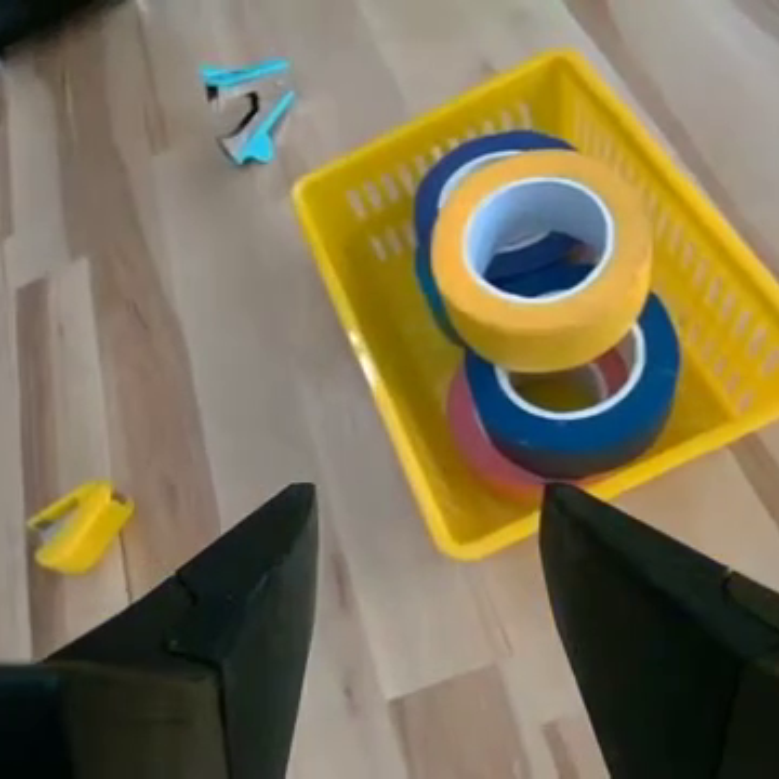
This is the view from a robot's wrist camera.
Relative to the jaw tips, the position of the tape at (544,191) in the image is higher.
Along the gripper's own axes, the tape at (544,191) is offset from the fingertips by 1.6 inches right, 1.5 inches up and 4.5 inches forward.
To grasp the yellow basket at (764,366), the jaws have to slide right.
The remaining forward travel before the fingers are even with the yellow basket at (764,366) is 3.7 inches.
